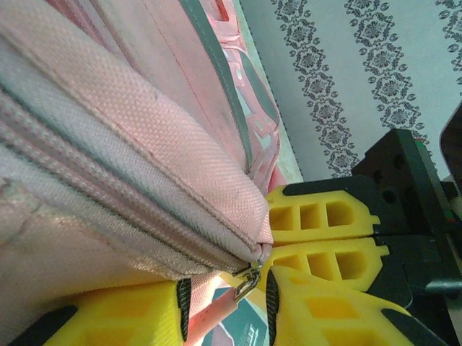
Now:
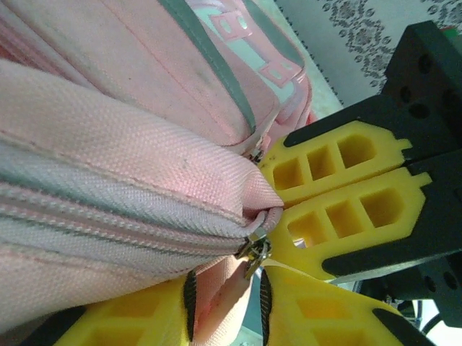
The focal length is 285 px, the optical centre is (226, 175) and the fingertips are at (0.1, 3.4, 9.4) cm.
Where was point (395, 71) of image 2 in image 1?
[372, 158]
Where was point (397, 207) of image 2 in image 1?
[361, 267]
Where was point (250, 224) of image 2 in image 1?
[254, 253]
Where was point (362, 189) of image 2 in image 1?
[338, 246]
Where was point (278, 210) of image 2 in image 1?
[269, 246]
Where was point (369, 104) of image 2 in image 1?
[355, 180]
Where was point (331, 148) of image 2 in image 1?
[321, 206]
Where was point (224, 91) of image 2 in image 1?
[237, 132]
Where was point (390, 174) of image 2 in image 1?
[360, 240]
